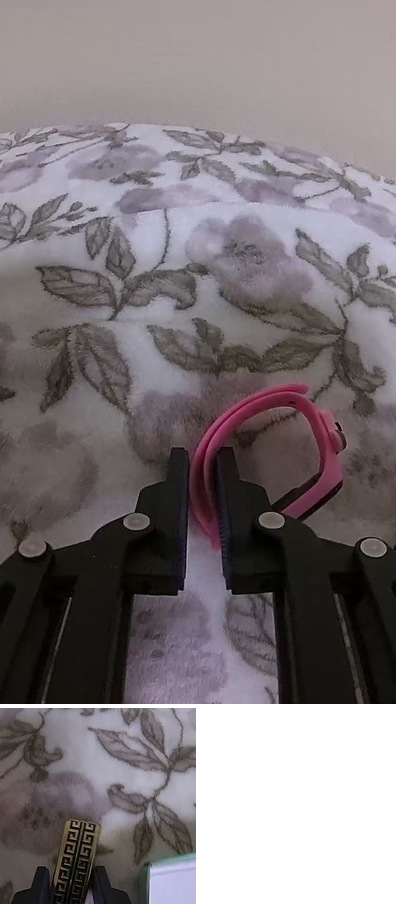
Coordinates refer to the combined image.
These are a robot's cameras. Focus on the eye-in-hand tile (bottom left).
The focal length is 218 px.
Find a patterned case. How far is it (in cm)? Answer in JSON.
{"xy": [73, 878], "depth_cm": 11.2}
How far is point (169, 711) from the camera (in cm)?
14.8
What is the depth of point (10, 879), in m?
0.133
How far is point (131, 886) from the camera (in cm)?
12.0
